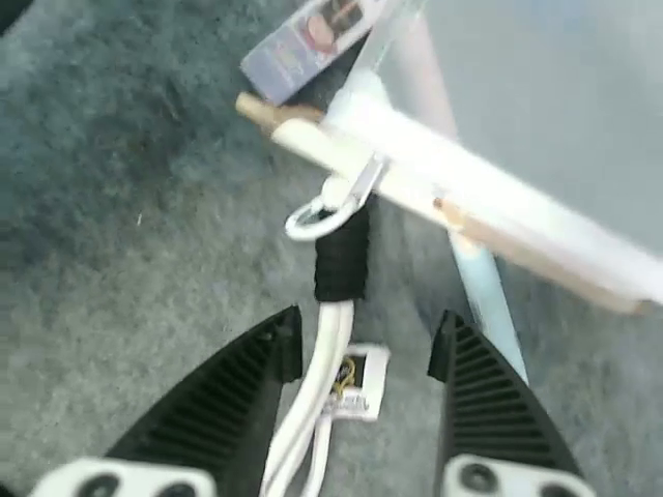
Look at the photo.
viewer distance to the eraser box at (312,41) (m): 0.141
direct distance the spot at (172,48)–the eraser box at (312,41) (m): 0.045
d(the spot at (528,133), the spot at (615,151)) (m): 0.032
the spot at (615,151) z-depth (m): 0.161
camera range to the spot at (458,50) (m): 0.150
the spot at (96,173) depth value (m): 0.154
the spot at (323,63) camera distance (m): 0.143
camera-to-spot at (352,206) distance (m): 0.147
